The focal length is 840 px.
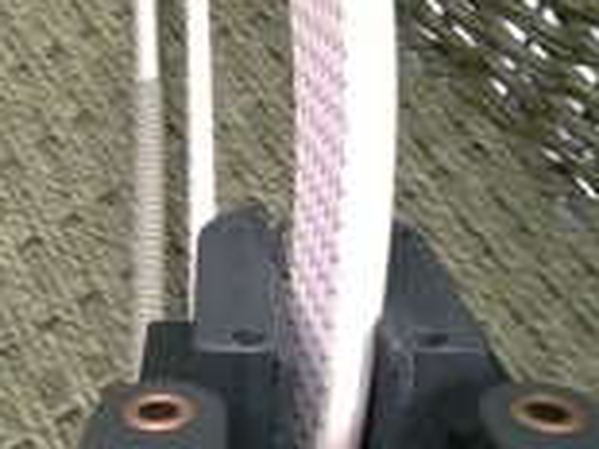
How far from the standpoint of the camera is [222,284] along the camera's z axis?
8.9 cm

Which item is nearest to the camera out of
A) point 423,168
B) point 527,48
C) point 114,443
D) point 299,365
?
point 114,443

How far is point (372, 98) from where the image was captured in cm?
8.1

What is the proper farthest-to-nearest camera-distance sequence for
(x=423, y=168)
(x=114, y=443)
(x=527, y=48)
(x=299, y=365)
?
(x=423, y=168)
(x=527, y=48)
(x=299, y=365)
(x=114, y=443)

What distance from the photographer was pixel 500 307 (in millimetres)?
210

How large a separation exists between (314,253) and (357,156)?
1.3 centimetres

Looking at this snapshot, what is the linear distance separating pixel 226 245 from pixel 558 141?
13.8 centimetres

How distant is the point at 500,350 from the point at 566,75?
6.5cm

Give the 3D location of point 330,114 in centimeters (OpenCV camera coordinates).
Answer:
(0.3, -1.1, 8.4)

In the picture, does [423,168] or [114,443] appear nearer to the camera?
[114,443]

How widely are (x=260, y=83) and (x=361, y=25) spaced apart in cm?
16.4

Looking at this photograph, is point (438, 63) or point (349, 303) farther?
point (438, 63)

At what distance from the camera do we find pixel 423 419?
77mm

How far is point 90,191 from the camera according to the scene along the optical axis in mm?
225

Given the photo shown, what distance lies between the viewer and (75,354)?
204 millimetres

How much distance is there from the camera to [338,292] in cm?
8.4

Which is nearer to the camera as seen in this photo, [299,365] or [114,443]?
[114,443]

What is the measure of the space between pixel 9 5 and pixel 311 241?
202 millimetres

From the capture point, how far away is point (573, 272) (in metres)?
0.214

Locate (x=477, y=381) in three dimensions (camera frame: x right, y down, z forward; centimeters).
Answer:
(1.6, 1.4, 7.8)

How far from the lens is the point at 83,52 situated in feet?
0.809

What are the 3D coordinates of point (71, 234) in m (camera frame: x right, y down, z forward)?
(-0.061, 0.003, 0.220)

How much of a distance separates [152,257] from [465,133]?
0.297ft
